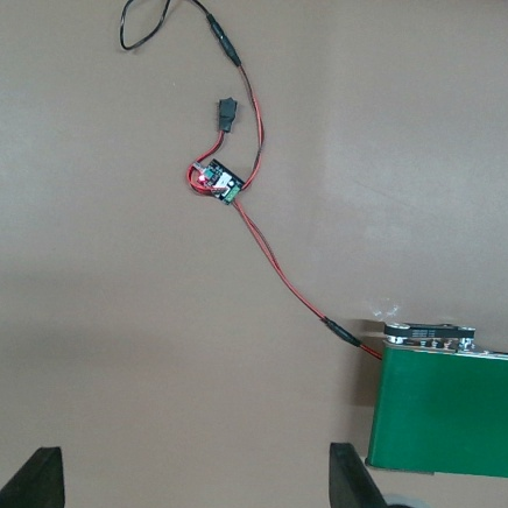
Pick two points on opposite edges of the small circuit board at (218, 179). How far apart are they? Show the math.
Physical size ≈ 4.9 cm
Edge pixels: (205, 169), (237, 195)
Size in pixels = √((237 − 205)² + (195 − 169)²) = 41 px
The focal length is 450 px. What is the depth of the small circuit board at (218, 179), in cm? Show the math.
Distance from the camera = focal length × physical size ÷ size in pixels = 450 × 4.9 ÷ 41 = 53.8 cm
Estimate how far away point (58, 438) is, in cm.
60.4
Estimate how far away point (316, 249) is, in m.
0.576
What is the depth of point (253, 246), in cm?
57.4
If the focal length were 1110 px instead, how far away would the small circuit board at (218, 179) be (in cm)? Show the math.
Distance from the camera = focal length × physical size ÷ size in pixels = 1110 × 4.9 ÷ 41 = 132.7 cm
